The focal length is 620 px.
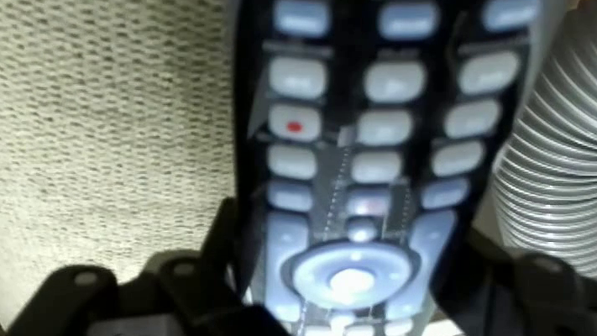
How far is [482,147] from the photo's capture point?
0.357 ft

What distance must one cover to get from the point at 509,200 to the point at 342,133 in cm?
60.6

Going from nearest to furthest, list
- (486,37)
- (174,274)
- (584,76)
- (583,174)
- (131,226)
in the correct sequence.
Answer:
1. (486,37)
2. (174,274)
3. (131,226)
4. (584,76)
5. (583,174)

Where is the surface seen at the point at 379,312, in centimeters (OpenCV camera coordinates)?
(1.8, 3.2, 14.3)

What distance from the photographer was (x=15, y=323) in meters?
0.10

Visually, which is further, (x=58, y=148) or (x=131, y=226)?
(x=131, y=226)

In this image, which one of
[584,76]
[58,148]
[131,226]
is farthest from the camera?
[584,76]

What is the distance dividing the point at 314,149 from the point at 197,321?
0.03m

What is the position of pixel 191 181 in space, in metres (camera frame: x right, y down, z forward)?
(-0.033, 0.004, 0.187)

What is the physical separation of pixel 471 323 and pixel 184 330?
0.07 m

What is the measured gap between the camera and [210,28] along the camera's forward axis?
0.14 metres

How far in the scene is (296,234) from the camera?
12.1 cm

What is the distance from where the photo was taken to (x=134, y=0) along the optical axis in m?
0.13

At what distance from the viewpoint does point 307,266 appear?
128 mm

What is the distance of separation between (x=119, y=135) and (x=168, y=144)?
0.046ft

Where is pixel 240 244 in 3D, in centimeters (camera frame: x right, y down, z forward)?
(-1.2, 1.6, 13.0)

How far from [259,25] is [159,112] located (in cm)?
7.9

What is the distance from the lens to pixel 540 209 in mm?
654

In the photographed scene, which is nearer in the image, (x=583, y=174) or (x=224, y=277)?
(x=224, y=277)

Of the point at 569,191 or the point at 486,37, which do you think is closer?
the point at 486,37

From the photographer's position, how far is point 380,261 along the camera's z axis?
12.9cm

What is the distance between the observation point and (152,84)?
15.2 centimetres

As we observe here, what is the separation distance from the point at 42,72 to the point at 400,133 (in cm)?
9.5
